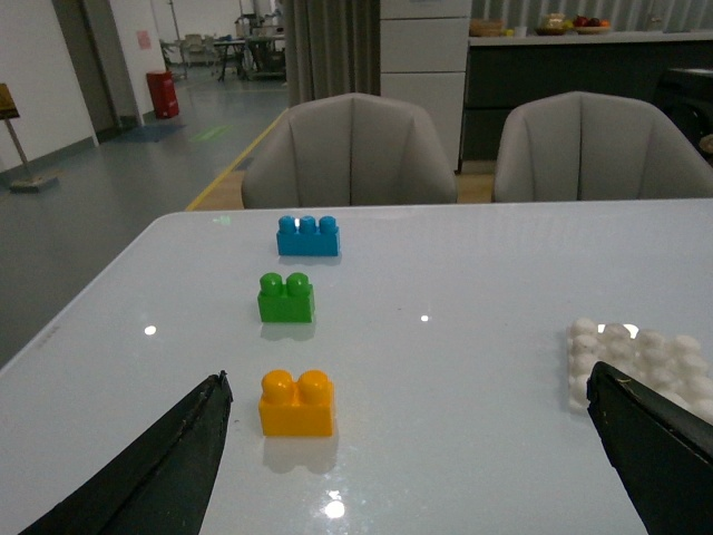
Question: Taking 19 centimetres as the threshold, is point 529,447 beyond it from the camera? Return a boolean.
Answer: True

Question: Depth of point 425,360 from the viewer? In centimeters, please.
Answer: 48.4 centimetres

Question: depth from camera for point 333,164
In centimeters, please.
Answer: 105.2 centimetres

